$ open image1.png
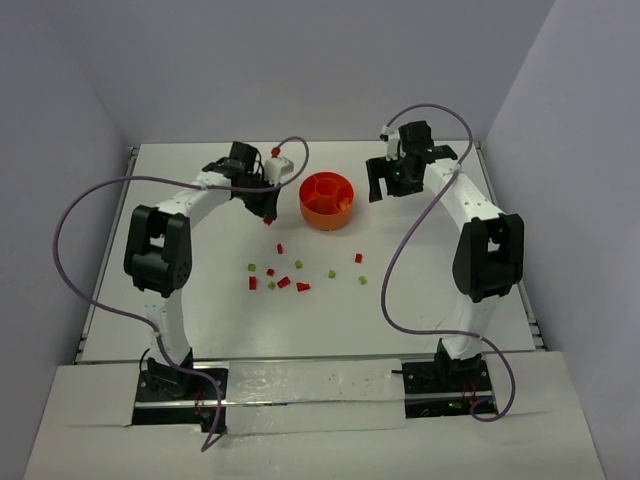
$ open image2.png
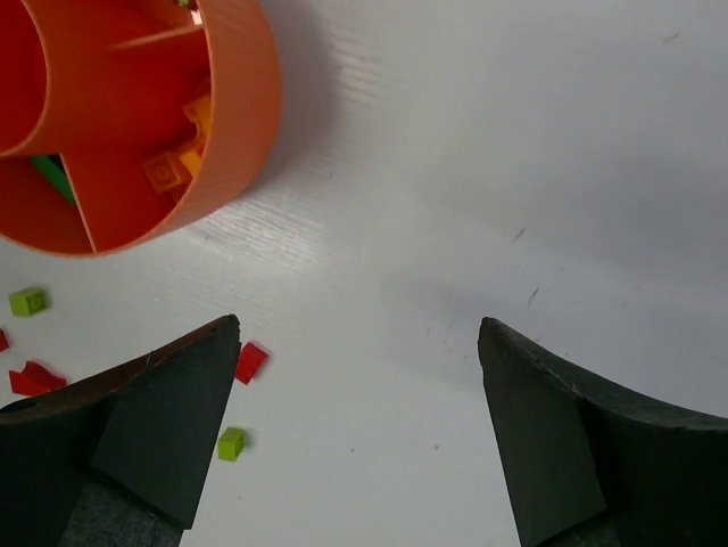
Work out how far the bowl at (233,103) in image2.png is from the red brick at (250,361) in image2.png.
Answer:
17.9 cm
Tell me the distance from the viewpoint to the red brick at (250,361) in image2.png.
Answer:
29.4 cm
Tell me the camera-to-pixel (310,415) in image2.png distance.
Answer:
30.9 cm
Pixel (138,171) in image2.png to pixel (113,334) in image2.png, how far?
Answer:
16.1 cm
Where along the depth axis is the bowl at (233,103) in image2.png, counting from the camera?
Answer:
16.5 cm
